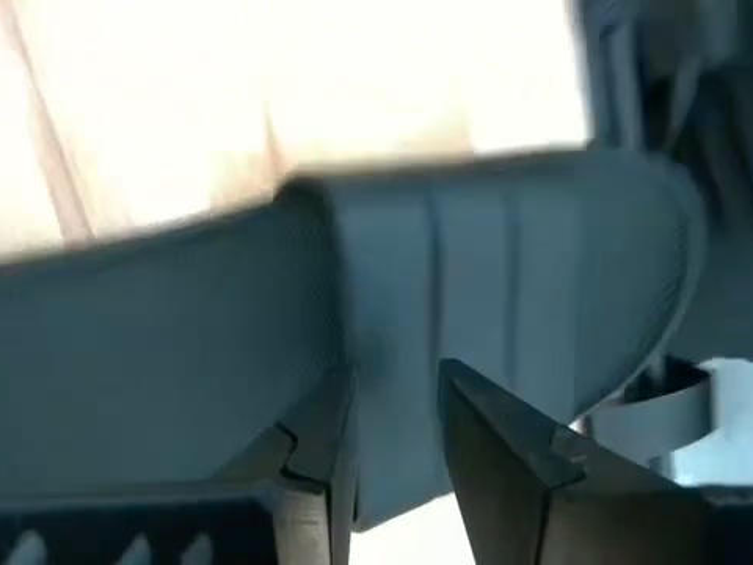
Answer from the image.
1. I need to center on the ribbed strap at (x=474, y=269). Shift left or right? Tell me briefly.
Right!
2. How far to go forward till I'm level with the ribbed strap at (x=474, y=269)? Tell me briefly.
I'd say 5.1 centimeters.
